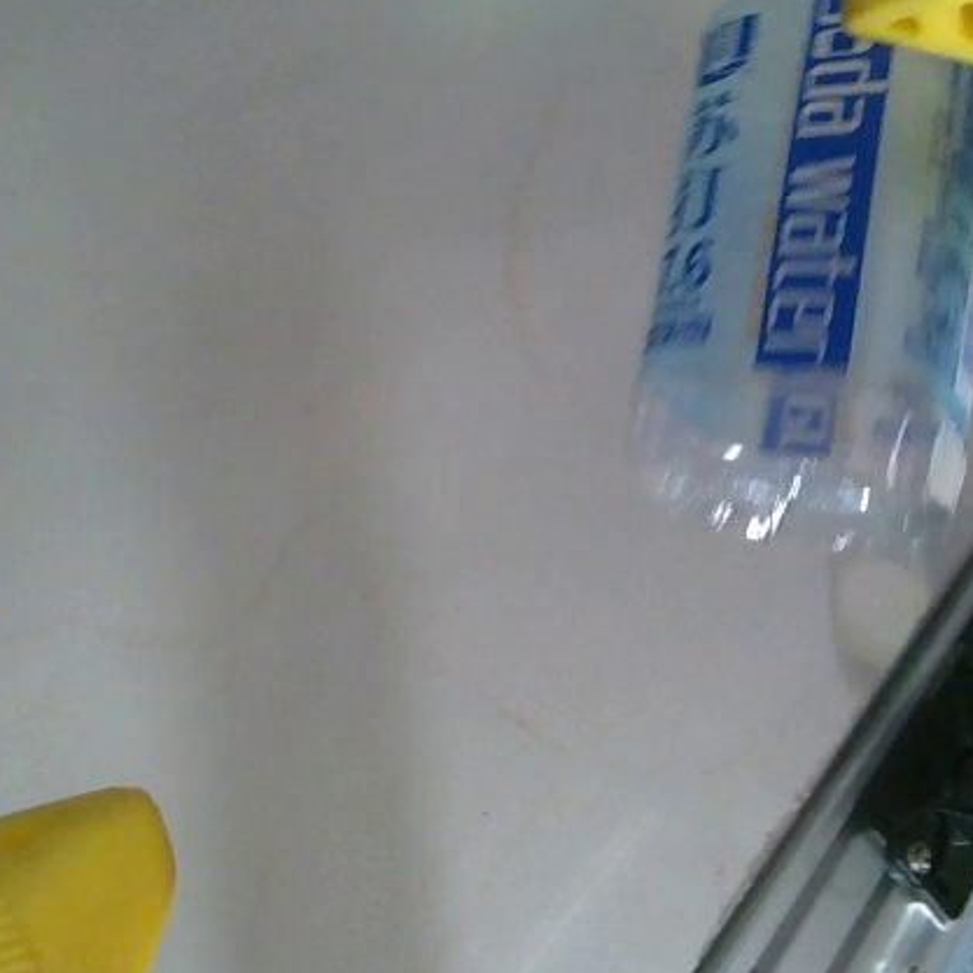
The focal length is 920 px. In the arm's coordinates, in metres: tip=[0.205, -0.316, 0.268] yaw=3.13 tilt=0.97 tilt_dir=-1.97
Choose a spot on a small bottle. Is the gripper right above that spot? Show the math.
Small bottle: pixel (808, 365)
Where the gripper would land: (251, 881)
Offset right in the image ≈ 0.042 m
Offset up in the image ≈ 0.074 m
Image right, in the arm's axes = (cos(yaw), sin(yaw)) = (cos(3.13), sin(3.13)) = (-1.000, 0.012)
Image up, in the arm's axes = (-sin(yaw), cos(yaw)) = (-0.012, -1.000)
Move = offset right × image right + offset up × image up = 0.042 × (-1.000, 0.012) + 0.074 × (-0.012, -1.000) = (-0.043, -0.073) m
Target = tip + move = (0.205, -0.316) + (-0.043, -0.073) = (0.162, -0.389) m
Distance to move = √((-0.043)² + (-0.073)²) = 0.085 m
Lined up (within 0.02 m)? 0.085 ≥ 0.02, so no
